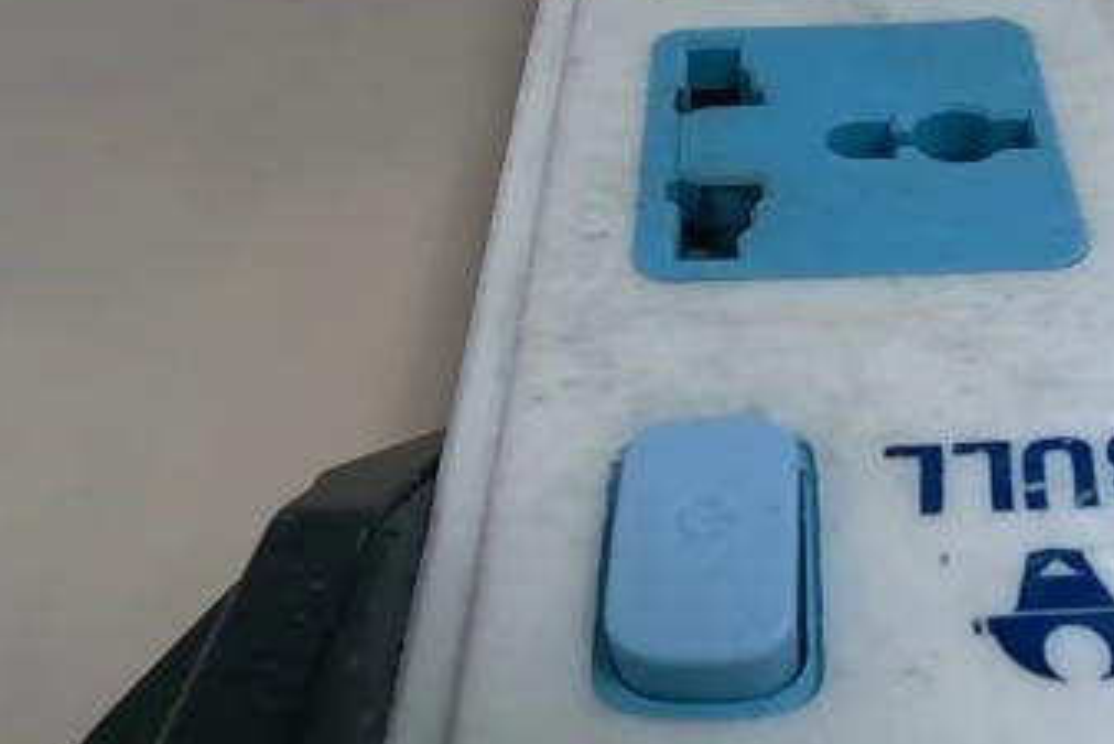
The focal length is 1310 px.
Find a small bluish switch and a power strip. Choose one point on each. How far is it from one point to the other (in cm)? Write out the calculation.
Small bluish switch: pixel (709, 537), depth ~ 7.2 cm
Power strip: pixel (900, 689), depth ~ 6.9 cm
Offset across the image ~ 1.3 cm
Depth offset = 7.2 - 6.9 = 0.3 cm
Total distance = sqrt(offset across the image**2 + depth offset**2) = sqrt(1.3**2 + 0.3**2) = 1.3 cm
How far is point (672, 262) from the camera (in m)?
0.093
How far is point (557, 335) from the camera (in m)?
0.089
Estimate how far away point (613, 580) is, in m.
0.071
